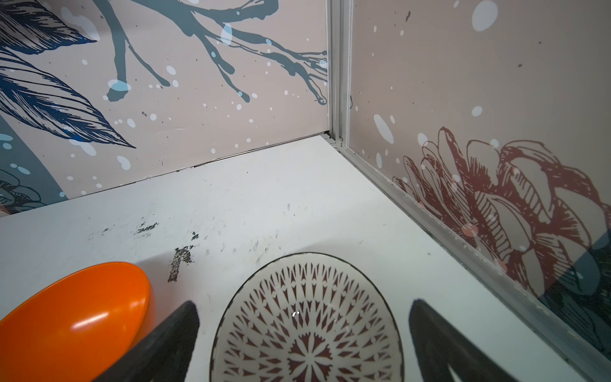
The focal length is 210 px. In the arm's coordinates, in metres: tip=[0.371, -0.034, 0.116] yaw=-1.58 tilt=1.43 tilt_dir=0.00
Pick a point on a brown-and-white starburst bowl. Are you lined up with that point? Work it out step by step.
Brown-and-white starburst bowl: pixel (307, 327)
Spot straight below the gripper: below the image
Gap right in the image ≈ -0.001 m
Gap up in the image ≈ 0.034 m
Image right, in the arm's axes = (cos(yaw), sin(yaw)) = (cos(-1.58), sin(-1.58)) = (-0.009, -1.000)
Image up, in the arm's axes = (-sin(yaw), cos(yaw)) = (1.000, -0.009)
Move = gap right · image right + gap up · image up = -0.001 · (-0.009, -1.000) + 0.034 · (1.000, -0.009) = (0.034, 0.001) m
Goal = tip + move = (0.371, -0.034) + (0.034, 0.001) = (0.405, -0.033) m
Length of the move = √(0.034² + 0.001²) = 0.034 m
Lined up (within 0.02 m)? 0.034 ≥ 0.02, so no
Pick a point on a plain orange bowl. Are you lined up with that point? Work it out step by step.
Plain orange bowl: pixel (72, 317)
Spot straight below the gripper: below the image
Gap right in the image ≈ -0.194 m
Gap up in the image ≈ 0.041 m
Image right, in the arm's axes = (cos(yaw), sin(yaw)) = (cos(-1.58), sin(-1.58)) = (-0.009, -1.000)
Image up, in the arm's axes = (-sin(yaw), cos(yaw)) = (1.000, -0.009)
Move = gap right · image right + gap up · image up = -0.194 · (-0.009, -1.000) + 0.041 · (1.000, -0.009) = (0.043, 0.194) m
Goal = tip + move = (0.371, -0.034) + (0.043, 0.194) = (0.414, 0.160) m
Length of the move = √(0.043² + 0.194²) = 0.199 m
Lined up (within 0.02 m)? 0.199 ≥ 0.02, so no
